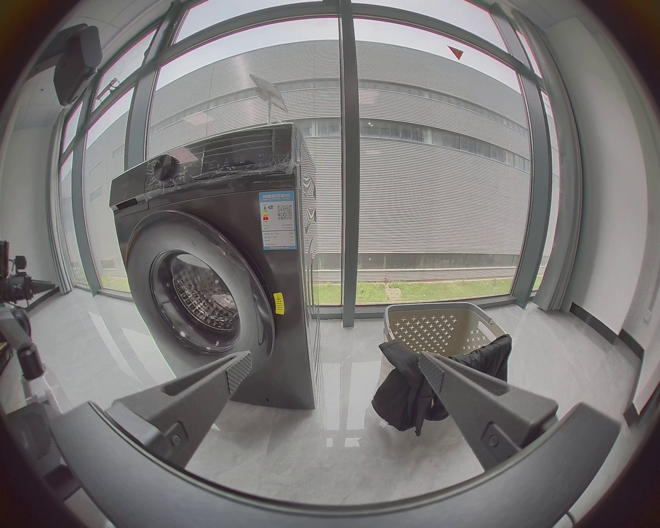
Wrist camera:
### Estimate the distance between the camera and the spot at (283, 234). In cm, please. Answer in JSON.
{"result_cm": 32.5}

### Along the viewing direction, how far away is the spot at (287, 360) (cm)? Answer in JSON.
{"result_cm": 43.2}

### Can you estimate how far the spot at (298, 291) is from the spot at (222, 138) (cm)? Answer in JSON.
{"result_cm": 34.2}

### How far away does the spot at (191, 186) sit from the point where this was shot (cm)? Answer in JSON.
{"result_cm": 28.3}

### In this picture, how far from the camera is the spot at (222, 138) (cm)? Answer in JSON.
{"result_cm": 26.4}

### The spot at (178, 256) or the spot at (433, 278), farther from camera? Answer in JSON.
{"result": "spot at (433, 278)"}

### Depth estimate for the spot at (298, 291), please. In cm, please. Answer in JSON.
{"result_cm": 36.5}

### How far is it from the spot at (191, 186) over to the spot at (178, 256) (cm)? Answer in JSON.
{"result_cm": 20.3}

